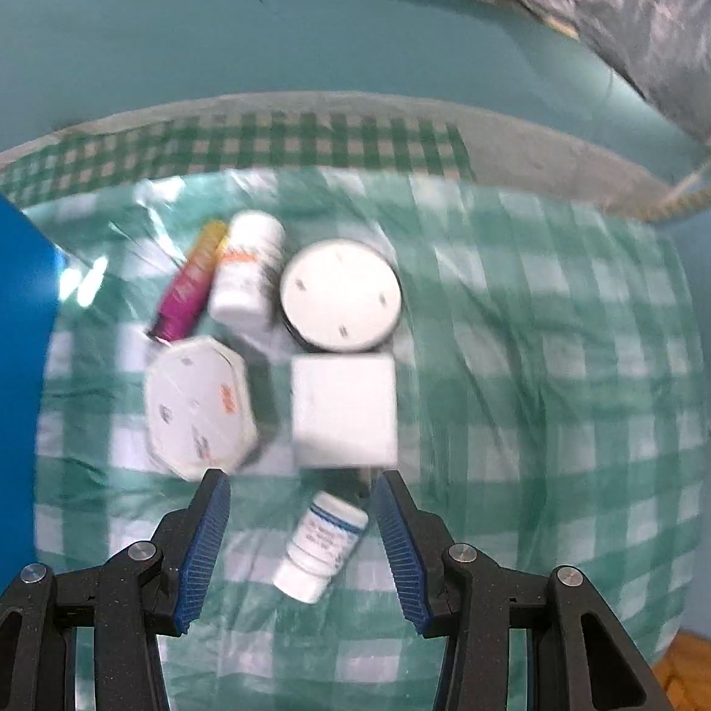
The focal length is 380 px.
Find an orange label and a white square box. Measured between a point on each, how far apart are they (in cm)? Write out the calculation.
Orange label: at (248, 270), depth: about 17.4 cm
White square box: at (342, 410), depth: about 16.4 cm
Difference across the image: about 7.9 cm
Depth difference = 17.4 - 16.4 = 1.0 cm
Total distance = sqrt(difference across the image^2 + depth difference^2) = sqrt(7.9^2 + 1.0^2) = 8.0 cm
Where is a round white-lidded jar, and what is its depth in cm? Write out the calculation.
Pixel: (340, 295)
Edges: (279, 295), (402, 295)
Apparent size = 402 - 279 = 123 px
True size: about 5.9 cm
Distance from the camera = focal length * true size / apparent size = 380 * 5.9 / 123 = 18.2 cm
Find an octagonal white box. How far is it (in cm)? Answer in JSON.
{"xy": [201, 410], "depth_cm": 17.1}
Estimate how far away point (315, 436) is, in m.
0.163
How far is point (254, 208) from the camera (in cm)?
21.2
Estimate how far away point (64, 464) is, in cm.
18.6
